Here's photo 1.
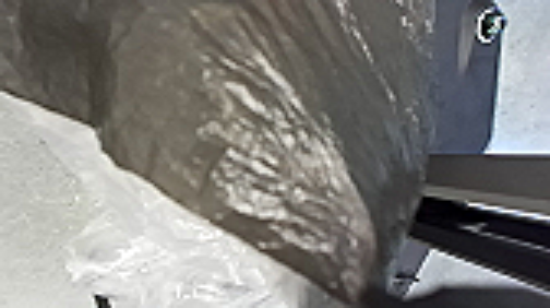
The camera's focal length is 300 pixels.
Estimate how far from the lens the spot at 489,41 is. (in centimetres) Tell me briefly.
51.0 cm or so.

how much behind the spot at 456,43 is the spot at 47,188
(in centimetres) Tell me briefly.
It's 11.6 cm deeper.

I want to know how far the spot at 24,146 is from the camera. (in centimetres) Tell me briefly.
58.8 cm from the camera.

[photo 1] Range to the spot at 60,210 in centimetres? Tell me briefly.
It's roughly 63.2 cm from the lens.

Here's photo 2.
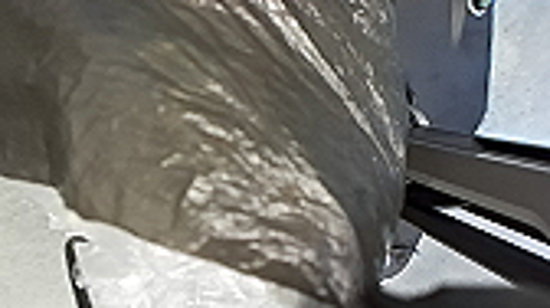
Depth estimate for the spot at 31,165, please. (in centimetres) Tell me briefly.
14.4 cm from the camera.

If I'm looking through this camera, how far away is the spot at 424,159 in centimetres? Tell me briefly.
The camera is 22.1 cm from the spot at 424,159.

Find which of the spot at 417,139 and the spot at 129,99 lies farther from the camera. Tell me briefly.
Farther: the spot at 417,139

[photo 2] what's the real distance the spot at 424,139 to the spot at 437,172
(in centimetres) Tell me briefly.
2.7 cm or so.

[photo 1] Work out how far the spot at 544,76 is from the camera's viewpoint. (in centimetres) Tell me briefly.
Maybe 100.9 cm.

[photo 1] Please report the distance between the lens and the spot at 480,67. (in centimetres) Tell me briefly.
I'd say 52.2 cm.

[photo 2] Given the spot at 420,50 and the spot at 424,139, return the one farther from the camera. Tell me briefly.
The spot at 420,50 lies farther out.

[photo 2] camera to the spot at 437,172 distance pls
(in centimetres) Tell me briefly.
Depth: 21.5 cm.

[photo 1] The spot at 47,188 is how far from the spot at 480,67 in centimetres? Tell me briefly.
Best guess: 86.7 cm.

